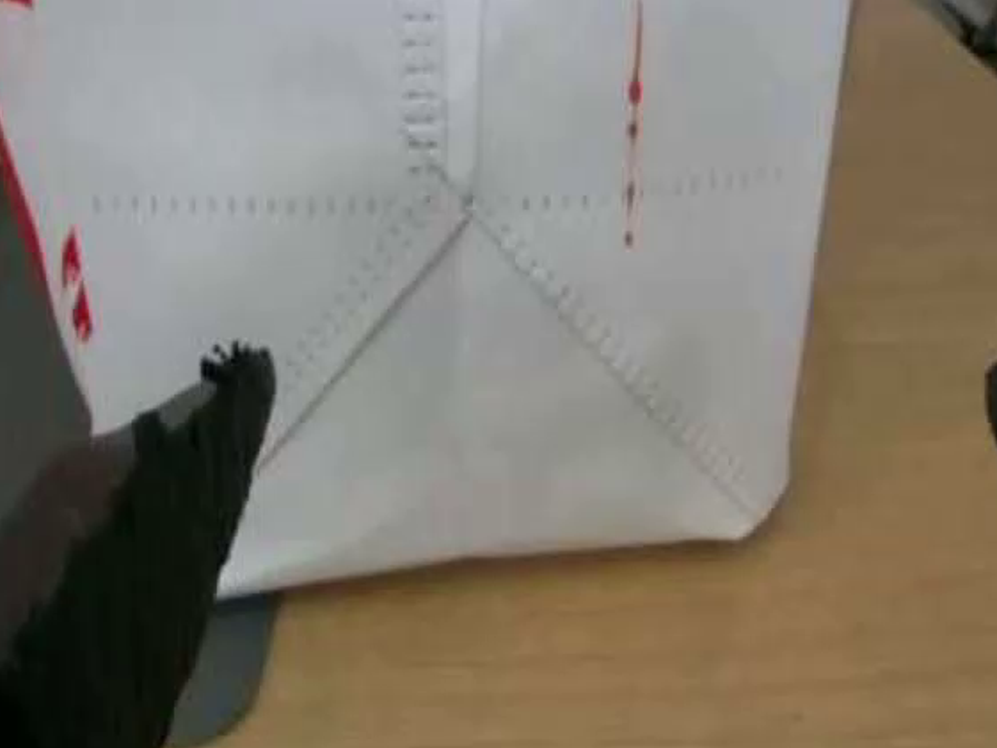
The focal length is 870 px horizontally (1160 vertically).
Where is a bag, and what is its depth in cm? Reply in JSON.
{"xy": [407, 63], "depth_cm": 20.3}
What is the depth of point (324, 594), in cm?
26.7
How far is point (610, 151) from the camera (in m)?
0.217
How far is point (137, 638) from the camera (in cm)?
8.8
